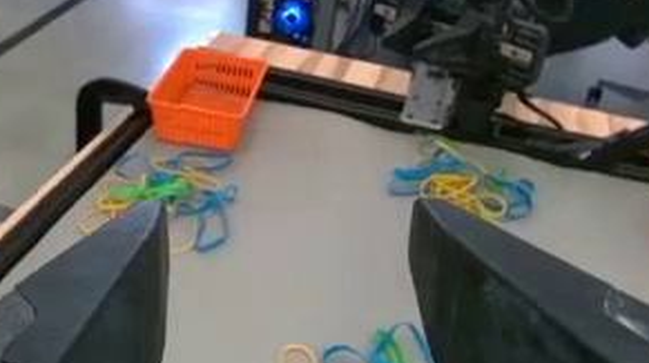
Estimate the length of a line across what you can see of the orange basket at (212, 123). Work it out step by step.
Actual span ≈ 12.3 cm
Edges: (154, 88), (251, 108)
Span in pixels = √((251 − 154)² + (108 − 88)²) = 99 px
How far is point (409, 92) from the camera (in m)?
0.875
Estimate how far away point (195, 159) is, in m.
0.798
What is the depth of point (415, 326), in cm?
60.7
